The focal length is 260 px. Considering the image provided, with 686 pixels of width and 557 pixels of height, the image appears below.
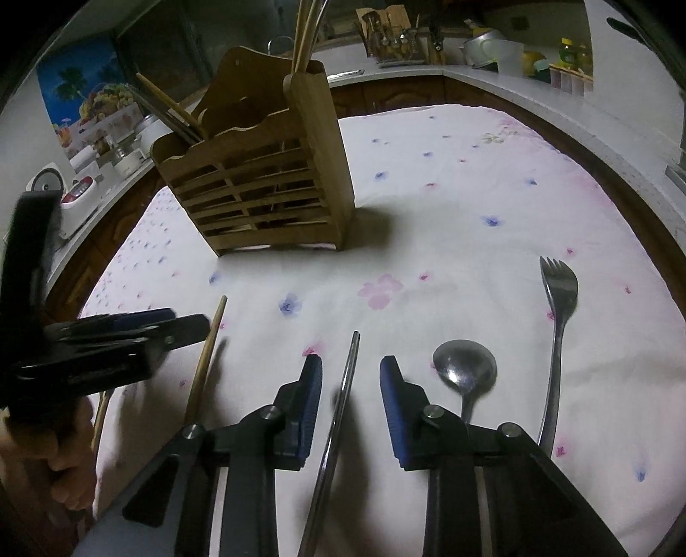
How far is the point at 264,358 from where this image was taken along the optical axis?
0.161 meters

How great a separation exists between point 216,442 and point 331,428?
7.3cm

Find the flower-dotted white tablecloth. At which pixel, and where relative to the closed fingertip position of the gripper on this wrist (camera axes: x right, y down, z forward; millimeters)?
(472, 206), offset (108, -114, 77)

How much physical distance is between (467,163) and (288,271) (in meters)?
0.233

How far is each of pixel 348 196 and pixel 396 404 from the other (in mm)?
183

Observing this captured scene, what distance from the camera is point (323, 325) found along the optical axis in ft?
0.548

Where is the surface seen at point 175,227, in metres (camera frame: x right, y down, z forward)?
(-0.266, -0.103, 0.336)

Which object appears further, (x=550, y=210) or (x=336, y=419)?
(x=550, y=210)

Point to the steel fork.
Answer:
(558, 309)

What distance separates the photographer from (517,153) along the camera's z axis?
251 millimetres

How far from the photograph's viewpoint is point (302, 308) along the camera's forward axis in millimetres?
180

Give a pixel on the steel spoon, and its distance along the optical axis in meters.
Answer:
(465, 371), 0.125 meters

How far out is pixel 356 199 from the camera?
0.815 feet

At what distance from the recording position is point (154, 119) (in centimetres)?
104.3

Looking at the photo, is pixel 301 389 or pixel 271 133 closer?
pixel 301 389

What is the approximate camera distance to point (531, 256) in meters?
0.159

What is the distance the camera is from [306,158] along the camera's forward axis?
0.150 meters

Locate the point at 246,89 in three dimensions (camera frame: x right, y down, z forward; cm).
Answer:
(-8.6, -17.3, 16.0)

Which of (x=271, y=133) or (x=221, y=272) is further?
(x=221, y=272)

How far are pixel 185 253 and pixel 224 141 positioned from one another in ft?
0.599

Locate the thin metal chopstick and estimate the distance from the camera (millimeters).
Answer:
(343, 399), 134 millimeters
